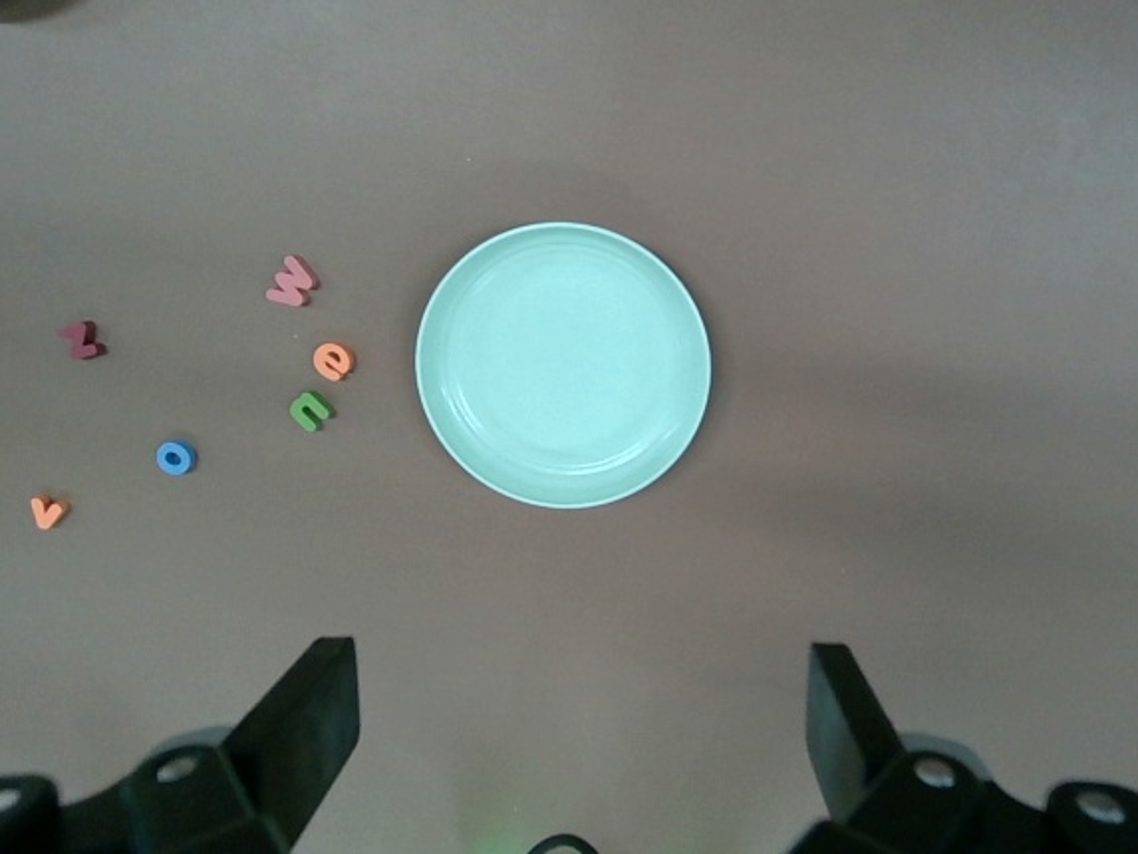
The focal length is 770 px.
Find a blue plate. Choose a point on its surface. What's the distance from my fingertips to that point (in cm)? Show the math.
Where the fingertips would meet: at (589, 660), depth ≈ 16.4 cm
Blue plate: at (563, 352), depth ≈ 53.4 cm
Ahead = object depth − fingertip depth = 53.4 − 16.4 = 37.0 cm
Right of the fingertips ≈ -4.3 cm
Down from the fingertips ≈ -7.9 cm
Straight-line distance = √(ahead² + right² + down²) = √(37.0² + (-4.3)² + (-7.9)²) = 38.1 cm
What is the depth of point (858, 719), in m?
0.118
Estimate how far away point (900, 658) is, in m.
0.599
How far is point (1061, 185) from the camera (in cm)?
50.3
